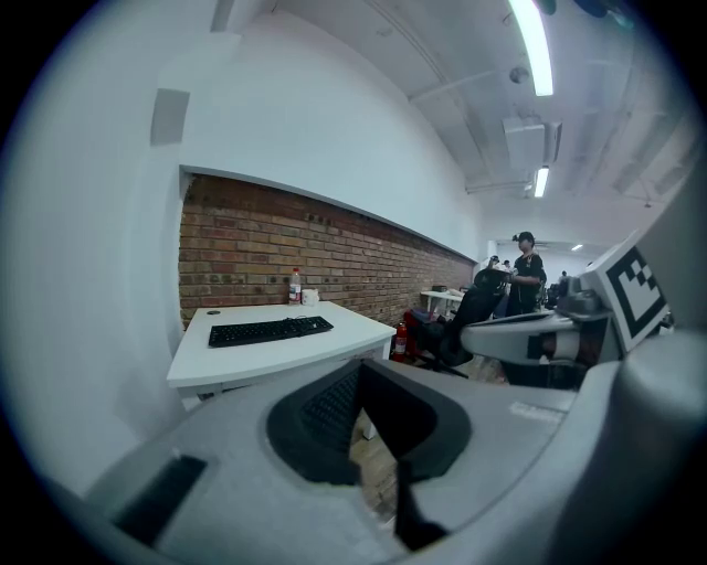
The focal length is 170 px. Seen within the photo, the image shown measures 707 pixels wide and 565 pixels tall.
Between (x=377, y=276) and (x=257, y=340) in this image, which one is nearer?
(x=257, y=340)

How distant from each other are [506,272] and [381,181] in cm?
114.0

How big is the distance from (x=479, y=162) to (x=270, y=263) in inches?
139.03

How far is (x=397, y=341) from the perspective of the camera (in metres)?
1.698

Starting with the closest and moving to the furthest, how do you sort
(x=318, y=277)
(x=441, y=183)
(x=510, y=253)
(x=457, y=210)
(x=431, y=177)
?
(x=318, y=277) → (x=431, y=177) → (x=441, y=183) → (x=457, y=210) → (x=510, y=253)

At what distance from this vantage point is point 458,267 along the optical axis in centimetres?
312.3

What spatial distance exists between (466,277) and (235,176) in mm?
4488

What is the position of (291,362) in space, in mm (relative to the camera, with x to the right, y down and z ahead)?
(-185, 225, 417)

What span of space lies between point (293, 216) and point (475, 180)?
357.9cm

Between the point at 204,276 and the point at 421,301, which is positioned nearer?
the point at 204,276

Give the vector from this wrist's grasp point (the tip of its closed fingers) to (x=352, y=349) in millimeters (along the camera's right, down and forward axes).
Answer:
(-27, 190, 462)

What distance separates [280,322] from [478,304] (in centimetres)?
121.2

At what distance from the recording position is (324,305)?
1.041 meters

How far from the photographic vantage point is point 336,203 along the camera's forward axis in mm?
1021

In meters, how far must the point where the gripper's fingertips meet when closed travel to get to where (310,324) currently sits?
0.566

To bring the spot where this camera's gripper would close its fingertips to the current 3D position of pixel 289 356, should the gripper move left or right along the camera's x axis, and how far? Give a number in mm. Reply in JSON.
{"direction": "left", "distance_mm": 203}

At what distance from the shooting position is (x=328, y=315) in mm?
859

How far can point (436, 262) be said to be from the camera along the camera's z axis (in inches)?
91.47

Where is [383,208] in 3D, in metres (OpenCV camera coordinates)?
(0.199, -0.571, 1.233)

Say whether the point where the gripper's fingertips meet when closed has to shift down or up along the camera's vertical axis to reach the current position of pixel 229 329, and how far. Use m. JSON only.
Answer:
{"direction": "down", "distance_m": 0.110}

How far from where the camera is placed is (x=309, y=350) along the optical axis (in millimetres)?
486

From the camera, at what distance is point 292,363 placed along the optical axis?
1.375ft

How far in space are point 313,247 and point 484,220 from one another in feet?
15.429

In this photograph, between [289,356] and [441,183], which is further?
[441,183]

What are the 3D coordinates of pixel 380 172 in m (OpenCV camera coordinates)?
(0.172, -0.841, 1.156)

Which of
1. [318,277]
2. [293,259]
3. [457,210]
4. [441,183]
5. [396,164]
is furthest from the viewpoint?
[457,210]

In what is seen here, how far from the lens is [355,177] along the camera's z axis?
3.327 ft
